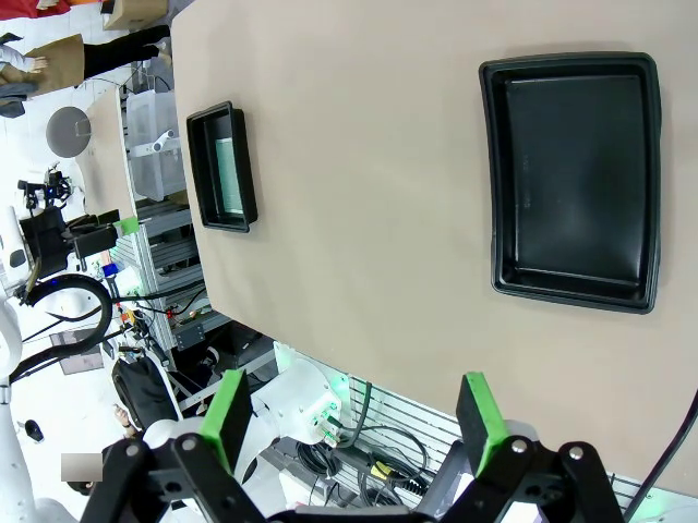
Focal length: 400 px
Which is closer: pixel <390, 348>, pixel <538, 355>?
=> Pixel <538, 355>.
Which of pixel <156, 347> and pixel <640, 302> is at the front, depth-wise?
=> Pixel <640, 302>.
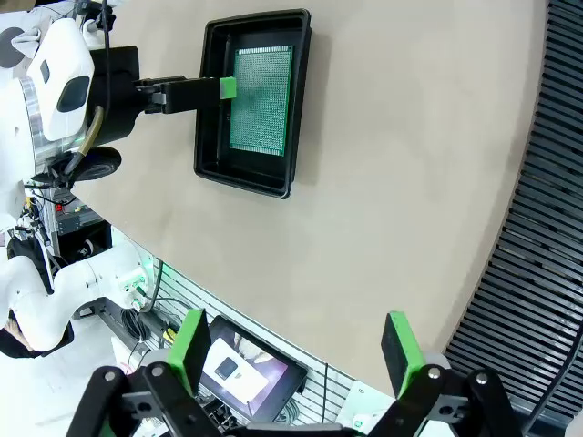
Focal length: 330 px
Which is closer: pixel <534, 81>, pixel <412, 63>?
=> Pixel <534, 81>.
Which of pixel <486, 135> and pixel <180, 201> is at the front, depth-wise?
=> Pixel <486, 135>.
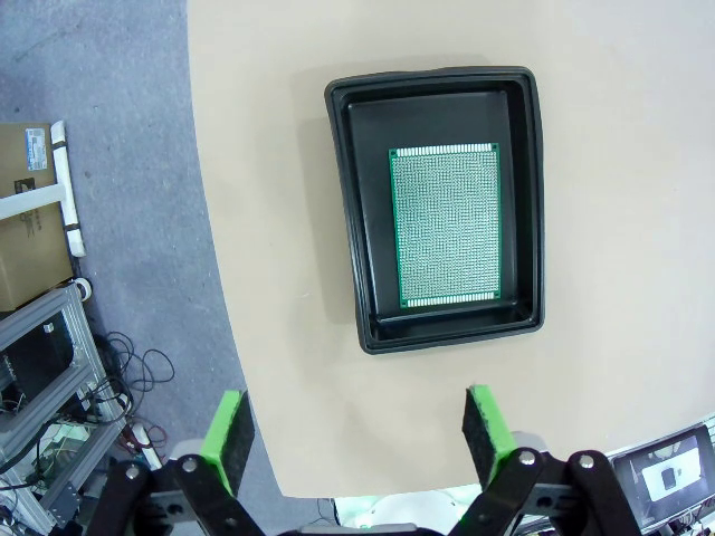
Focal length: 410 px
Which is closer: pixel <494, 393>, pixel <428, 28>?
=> Pixel <428, 28>.
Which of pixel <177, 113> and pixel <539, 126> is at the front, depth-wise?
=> Pixel <539, 126>.
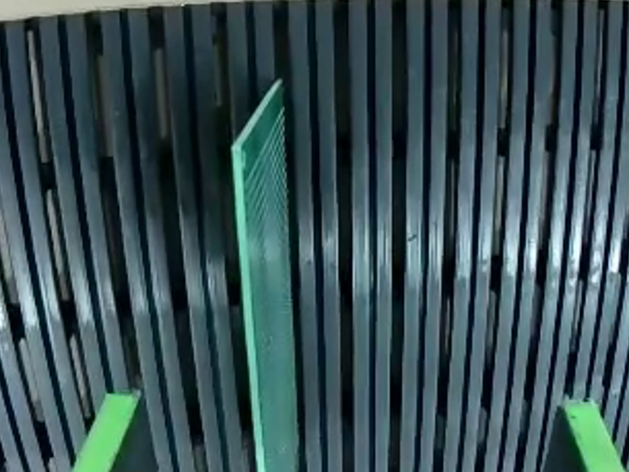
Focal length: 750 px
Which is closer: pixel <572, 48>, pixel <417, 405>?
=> Pixel <572, 48>.
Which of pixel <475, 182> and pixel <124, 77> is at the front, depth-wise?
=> Pixel <124, 77>.
